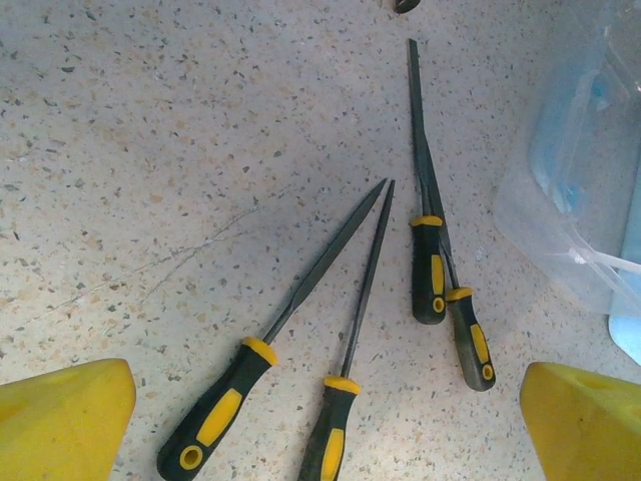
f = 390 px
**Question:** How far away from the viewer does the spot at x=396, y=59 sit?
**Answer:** 9.4 inches

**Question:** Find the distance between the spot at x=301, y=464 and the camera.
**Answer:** 7.1 inches

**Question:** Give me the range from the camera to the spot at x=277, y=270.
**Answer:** 7.3 inches

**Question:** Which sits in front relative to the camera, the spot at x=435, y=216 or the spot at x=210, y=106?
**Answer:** the spot at x=210, y=106

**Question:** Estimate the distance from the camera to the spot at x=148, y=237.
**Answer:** 6.3 inches

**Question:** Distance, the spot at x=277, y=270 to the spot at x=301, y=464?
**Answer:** 3.6 inches

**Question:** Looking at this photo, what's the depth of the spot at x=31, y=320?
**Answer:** 5.4 inches

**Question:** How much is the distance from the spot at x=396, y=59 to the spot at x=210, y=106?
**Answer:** 4.9 inches

